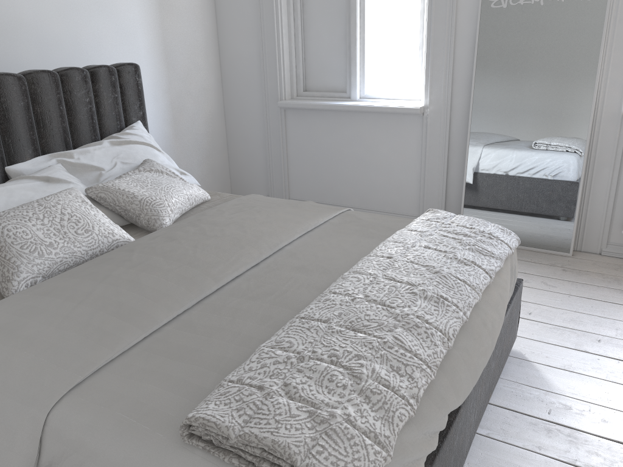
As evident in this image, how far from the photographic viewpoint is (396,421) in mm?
1074

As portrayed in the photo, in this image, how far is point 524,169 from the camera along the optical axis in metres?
3.18

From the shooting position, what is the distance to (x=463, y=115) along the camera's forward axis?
3363 millimetres

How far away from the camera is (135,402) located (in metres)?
1.19

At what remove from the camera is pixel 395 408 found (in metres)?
1.10

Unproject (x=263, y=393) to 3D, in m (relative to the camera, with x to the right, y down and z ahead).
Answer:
(-0.10, 0.33, 1.11)

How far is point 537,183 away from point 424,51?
1088mm

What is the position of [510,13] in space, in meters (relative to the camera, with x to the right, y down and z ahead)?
(1.11, -1.22, 3.02)

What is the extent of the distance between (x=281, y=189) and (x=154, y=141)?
153 centimetres

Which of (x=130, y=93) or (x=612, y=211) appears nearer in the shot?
(x=130, y=93)

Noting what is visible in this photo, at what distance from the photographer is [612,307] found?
8.49 ft

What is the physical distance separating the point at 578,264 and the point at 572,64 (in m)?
1.11

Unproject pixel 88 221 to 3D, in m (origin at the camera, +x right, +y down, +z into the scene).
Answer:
(-0.82, -0.04, 1.97)

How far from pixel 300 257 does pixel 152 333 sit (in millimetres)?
595

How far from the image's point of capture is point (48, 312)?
4.93 ft

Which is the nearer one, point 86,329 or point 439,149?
point 86,329

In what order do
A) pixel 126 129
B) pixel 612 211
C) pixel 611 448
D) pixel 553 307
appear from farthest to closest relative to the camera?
pixel 612 211
pixel 126 129
pixel 553 307
pixel 611 448

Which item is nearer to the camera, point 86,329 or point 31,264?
point 86,329

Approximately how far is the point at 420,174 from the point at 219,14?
6.32 feet

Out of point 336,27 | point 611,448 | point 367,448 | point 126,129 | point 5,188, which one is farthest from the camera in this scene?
point 336,27

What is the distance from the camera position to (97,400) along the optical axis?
1.20m

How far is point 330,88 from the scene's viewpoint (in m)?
3.94

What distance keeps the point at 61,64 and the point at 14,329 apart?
2090 millimetres
